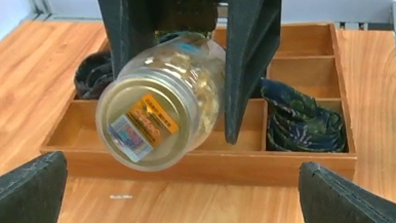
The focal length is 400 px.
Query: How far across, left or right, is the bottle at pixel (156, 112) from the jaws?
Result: left by 0.9 cm
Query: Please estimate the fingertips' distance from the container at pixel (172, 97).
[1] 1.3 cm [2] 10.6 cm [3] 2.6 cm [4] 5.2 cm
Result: [3]
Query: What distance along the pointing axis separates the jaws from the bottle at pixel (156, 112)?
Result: 1.6 cm
